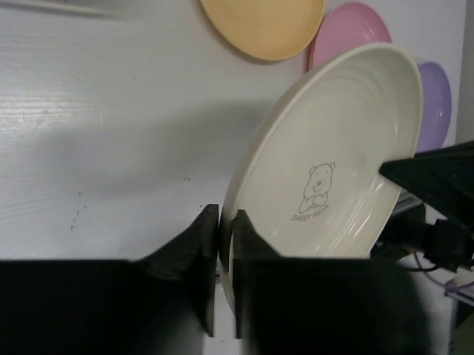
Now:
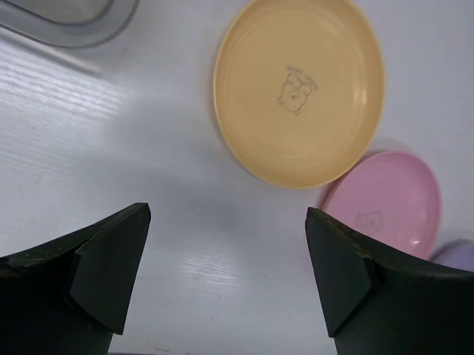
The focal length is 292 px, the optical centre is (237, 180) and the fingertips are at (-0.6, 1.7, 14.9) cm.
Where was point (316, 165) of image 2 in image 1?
[292, 37]
